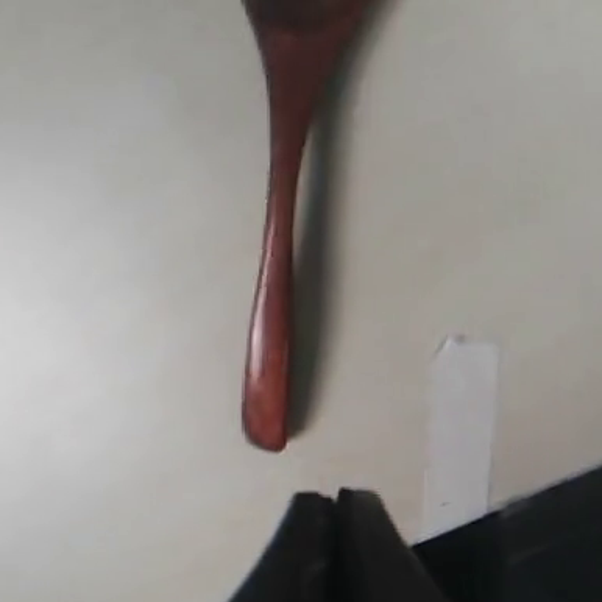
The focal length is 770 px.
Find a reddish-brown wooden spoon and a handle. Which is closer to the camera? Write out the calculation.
Reddish-brown wooden spoon: at (303, 35), depth ≈ 18.8 cm
Handle: at (269, 350), depth ≈ 22.2 cm
Depths: 18.8 < 22.2
Answer: reddish-brown wooden spoon
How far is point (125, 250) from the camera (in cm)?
23.2
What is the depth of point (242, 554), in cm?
27.2
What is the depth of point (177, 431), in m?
0.255
